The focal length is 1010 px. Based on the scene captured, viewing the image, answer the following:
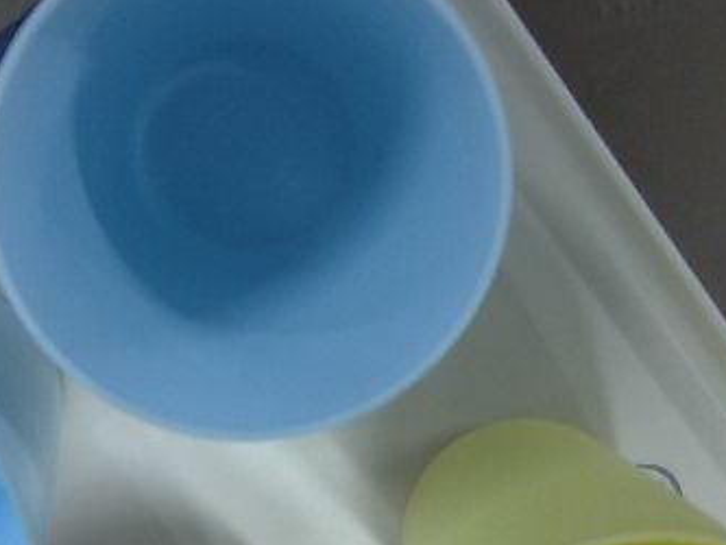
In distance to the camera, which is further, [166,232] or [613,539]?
[166,232]

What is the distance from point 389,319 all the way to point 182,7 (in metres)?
0.069

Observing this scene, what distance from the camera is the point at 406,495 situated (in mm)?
245

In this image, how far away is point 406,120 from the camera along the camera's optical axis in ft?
0.628

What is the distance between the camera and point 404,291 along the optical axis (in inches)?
6.82

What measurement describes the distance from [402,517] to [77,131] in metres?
0.125

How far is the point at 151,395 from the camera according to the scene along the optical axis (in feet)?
0.501

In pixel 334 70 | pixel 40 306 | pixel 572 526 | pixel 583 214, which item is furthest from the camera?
pixel 583 214

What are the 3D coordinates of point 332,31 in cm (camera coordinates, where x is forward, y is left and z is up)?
(19.3, 0.6, 4.5)

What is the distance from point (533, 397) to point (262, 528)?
0.237ft

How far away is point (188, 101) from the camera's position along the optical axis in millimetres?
217

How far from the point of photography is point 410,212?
0.613ft

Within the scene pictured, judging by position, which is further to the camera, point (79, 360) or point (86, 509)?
point (86, 509)

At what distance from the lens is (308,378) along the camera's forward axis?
0.167 m

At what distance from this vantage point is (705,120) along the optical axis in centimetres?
23.8

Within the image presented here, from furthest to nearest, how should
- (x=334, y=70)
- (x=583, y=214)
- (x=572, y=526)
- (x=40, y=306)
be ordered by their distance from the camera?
(x=583, y=214) → (x=334, y=70) → (x=572, y=526) → (x=40, y=306)

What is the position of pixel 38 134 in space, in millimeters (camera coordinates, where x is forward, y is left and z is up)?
(156, 51, 22)

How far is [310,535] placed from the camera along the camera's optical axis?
0.799ft

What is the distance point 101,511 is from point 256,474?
3.8cm

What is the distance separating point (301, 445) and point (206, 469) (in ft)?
0.077

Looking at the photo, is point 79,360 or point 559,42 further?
point 559,42

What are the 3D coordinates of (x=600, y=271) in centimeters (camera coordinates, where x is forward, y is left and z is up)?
(23.9, -5.5, 0.0)

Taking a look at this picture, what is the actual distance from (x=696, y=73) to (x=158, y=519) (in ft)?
0.533
